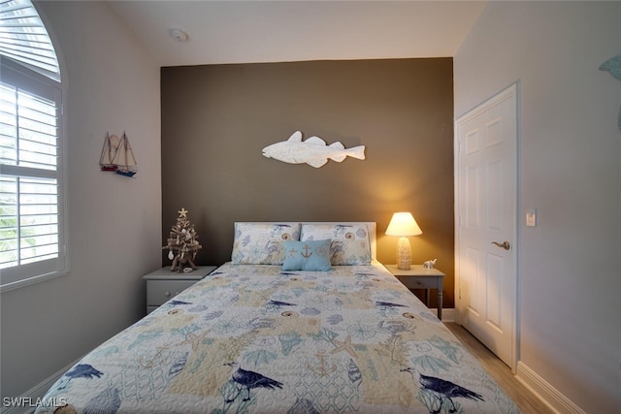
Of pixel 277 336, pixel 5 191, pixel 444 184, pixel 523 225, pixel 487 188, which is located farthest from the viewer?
pixel 444 184

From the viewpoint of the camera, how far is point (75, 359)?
1.68 metres

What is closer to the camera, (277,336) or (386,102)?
(277,336)

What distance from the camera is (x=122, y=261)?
2133 mm

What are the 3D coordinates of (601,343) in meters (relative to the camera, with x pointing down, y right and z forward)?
(0.68, 1.44, 1.20)

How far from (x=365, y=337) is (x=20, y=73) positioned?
7.54ft

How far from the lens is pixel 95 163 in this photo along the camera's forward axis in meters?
1.86

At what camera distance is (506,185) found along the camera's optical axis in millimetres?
1810

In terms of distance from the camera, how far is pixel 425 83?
2.59 metres

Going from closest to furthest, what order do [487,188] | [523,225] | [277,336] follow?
[277,336]
[523,225]
[487,188]

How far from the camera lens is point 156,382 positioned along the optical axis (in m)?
0.76

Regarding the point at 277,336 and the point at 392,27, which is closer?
the point at 277,336

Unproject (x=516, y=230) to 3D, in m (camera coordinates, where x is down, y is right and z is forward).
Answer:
(0.17, 1.48, 1.73)

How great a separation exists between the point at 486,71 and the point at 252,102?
2.22 metres

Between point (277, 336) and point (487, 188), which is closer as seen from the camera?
point (277, 336)

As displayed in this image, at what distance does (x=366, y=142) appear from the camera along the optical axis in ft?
8.59

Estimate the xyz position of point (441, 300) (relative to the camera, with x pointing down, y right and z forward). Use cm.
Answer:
(85, 120, 221)

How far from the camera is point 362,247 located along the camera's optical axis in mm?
2281

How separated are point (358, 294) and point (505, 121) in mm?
1713

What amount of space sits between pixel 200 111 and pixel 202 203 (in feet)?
3.36

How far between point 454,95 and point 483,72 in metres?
0.48

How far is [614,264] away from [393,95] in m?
2.15

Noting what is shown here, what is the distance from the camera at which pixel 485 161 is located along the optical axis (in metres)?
2.07
